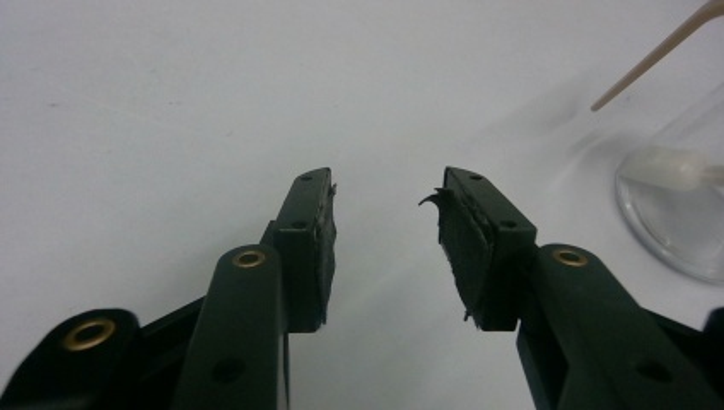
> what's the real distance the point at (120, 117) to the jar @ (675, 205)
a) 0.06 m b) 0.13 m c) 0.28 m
c
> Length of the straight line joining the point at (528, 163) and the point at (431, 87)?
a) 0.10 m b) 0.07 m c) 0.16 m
b
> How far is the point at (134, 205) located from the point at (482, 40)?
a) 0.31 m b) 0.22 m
b
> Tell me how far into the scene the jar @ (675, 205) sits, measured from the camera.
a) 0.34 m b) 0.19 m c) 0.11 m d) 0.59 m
b
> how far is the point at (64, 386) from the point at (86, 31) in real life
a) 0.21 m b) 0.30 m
a
